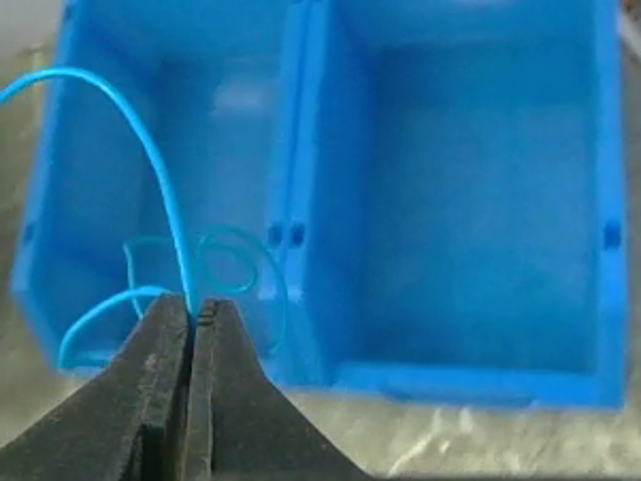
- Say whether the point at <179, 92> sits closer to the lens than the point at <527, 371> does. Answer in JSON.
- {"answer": false}
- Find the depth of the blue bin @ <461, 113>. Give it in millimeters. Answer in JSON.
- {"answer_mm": 565}
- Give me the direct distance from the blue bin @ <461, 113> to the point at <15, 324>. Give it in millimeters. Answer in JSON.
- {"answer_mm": 319}
